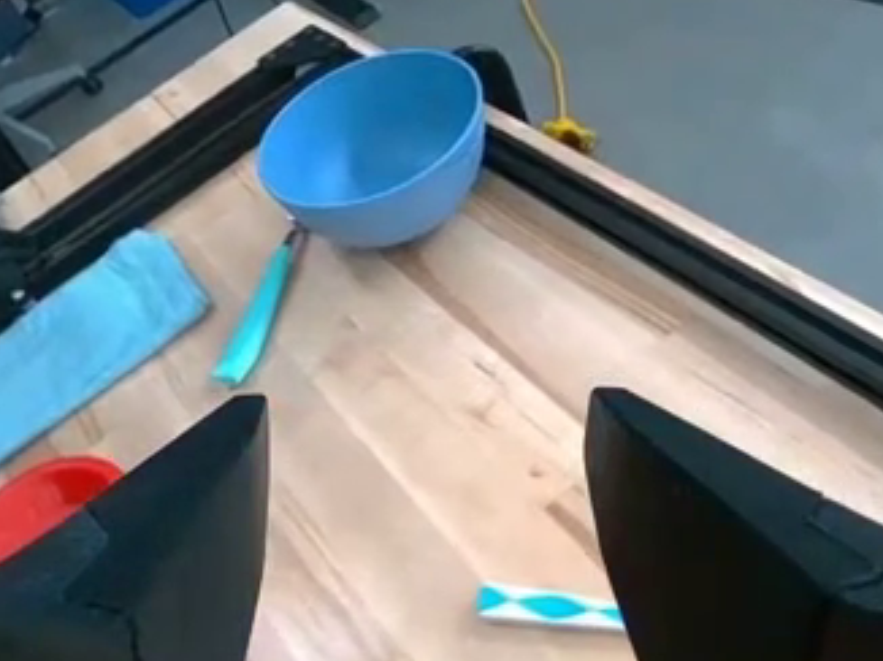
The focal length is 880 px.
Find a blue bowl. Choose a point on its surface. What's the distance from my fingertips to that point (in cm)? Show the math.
Where the fingertips would meet: pixel (426, 425), depth ≈ 10.9 cm
Blue bowl: pixel (369, 150), depth ≈ 62.4 cm
Forward = object depth − fingertip depth = 62.4 − 10.9 = 51.5 cm
Right of the fingertips ≈ 1.0 cm
Down from the fingertips ≈ -10.6 cm
Straight-line distance = √(forward² + right² + down²) = √(51.5² + 1.0² + (-10.6)²) = 52.6 cm
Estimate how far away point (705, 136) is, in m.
1.762
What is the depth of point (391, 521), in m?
0.444
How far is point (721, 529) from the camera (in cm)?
7.2
